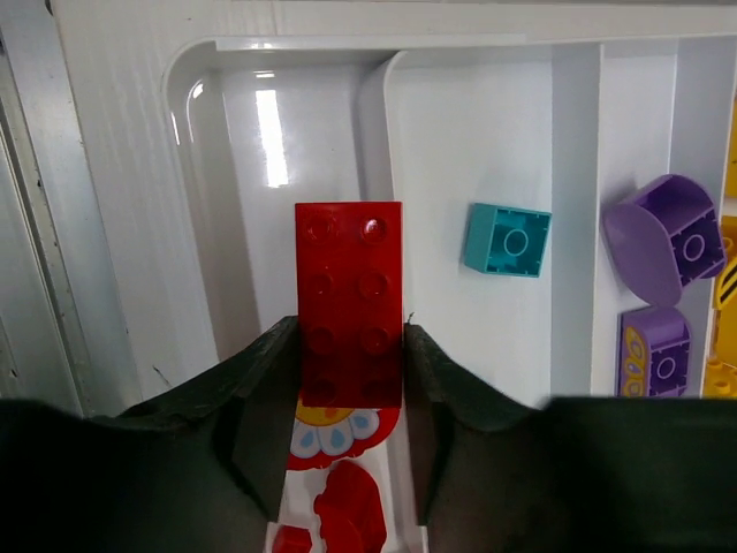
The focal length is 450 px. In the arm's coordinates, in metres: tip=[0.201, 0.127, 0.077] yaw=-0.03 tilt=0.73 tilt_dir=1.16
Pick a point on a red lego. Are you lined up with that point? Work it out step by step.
Red lego: at (349, 242)
Where the gripper would land if lowered straight down: (350, 331)
Offset right in the picture ≈ -0.002 m
Offset up in the picture ≈ 0.030 m
Picture right, in the arm's axes = (cos(yaw), sin(yaw)) = (cos(-0.03), sin(-0.03)) = (1.000, -0.030)
Picture up, in the arm's axes = (-sin(yaw), cos(yaw)) = (0.030, 1.000)
Move = offset right * picture right + offset up * picture up = -0.002 * (1.000, -0.030) + 0.030 * (0.030, 1.000) = (-0.001, 0.030) m
New position = tip + move = (0.201, 0.127) + (-0.001, 0.030) = (0.200, 0.157) m
Length of the move = sqrt((-0.001)^2 + 0.030^2) = 0.030 m
Lined up (within 0.02 m)? 0.030 >= 0.02, so no
